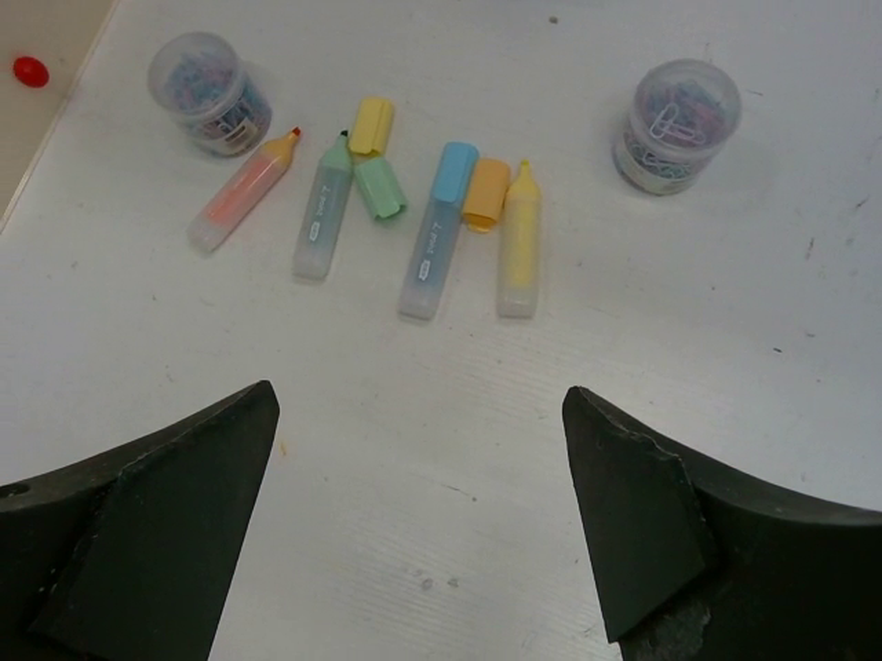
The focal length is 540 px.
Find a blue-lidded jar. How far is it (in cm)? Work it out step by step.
Position in the image: (200, 81)
Opposite edges: (178, 123), (243, 66)
Size in pixels = √((243 − 178)² + (123 − 66)²) = 86 px
Real size ≈ 5.4 cm
Distance from the camera = focal length × real size ÷ size in pixels = 540 × 5.4 ÷ 86 = 33.9 cm
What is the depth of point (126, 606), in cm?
8.1
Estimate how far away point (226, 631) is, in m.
0.315
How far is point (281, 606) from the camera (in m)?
0.315
